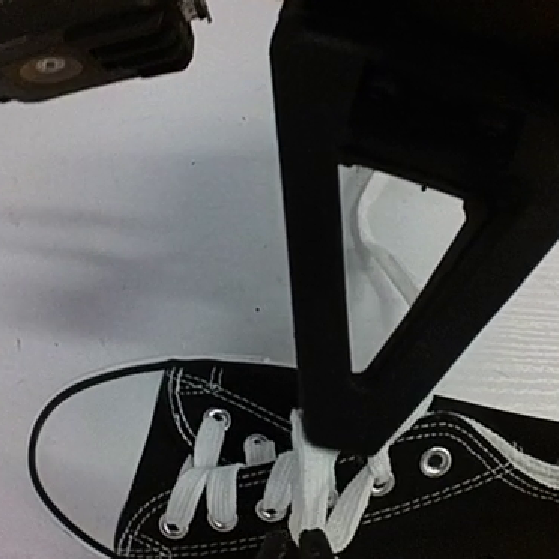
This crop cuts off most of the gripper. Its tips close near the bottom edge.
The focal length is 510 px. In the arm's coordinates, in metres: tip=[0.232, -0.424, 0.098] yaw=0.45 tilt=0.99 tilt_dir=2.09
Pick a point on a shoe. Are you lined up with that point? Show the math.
Shoe: pixel (166, 462)
Going straight down, the gripper lands at: (329, 554)
Gap right in the image ≈ -0.051 m
Gap up in the image ≈ 0.029 m
Image right, in the arm's axes = (cos(yaw), sin(yaw)) = (cos(0.45), sin(0.45)) = (0.900, 0.435)
Image up, in the arm's axes = (-sin(yaw), cos(yaw)) = (-0.435, 0.900)
Move = gap right × image right + gap up × image up = -0.051 × (0.900, 0.435) + 0.029 × (-0.435, 0.900) = (-0.059, 0.004) m
New position = tip + move = (0.232, -0.424) + (-0.059, 0.004) = (0.173, -0.420) m
Length of the move = √((-0.059)² + 0.004²) = 0.059 m
Lined up (within 0.02 m)? 0.059 ≥ 0.02, so no
